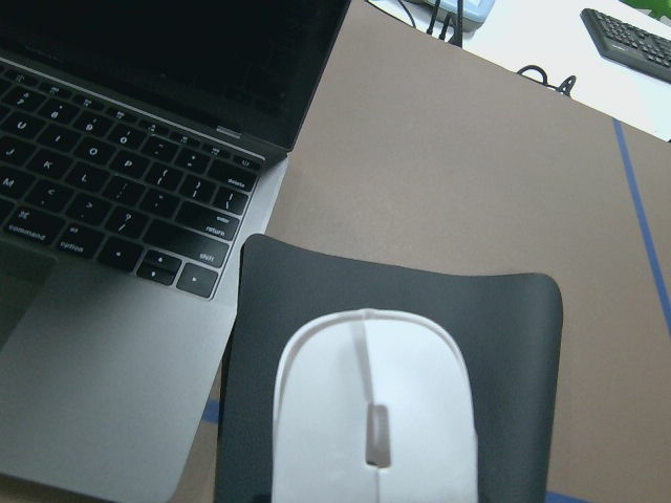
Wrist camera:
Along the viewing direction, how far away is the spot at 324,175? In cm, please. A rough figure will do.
32

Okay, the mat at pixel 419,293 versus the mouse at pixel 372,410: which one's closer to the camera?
mouse

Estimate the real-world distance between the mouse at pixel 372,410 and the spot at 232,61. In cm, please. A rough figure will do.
19

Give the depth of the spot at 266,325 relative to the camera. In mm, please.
247

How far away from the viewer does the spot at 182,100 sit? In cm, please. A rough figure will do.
29

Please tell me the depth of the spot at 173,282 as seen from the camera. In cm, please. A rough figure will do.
24

